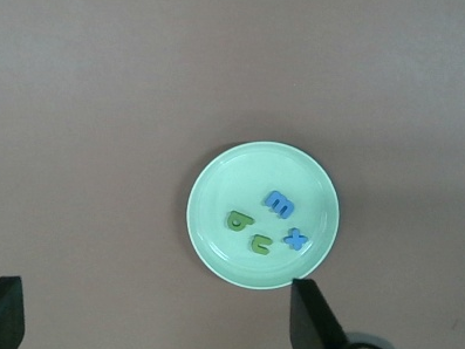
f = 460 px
(1) Hey, how wide's the round mint-green plastic plate at (240, 179) in centimeters? Reply in plain English.
Solution: The real width of the round mint-green plastic plate at (240, 179) is roughly 19.8 cm.
(2) Need depth of the round mint-green plastic plate at (240, 179) from the camera. Answer in centimeters. Reply in plain English.
Solution: The round mint-green plastic plate at (240, 179) lies at roughly 61.5 cm from the camera.
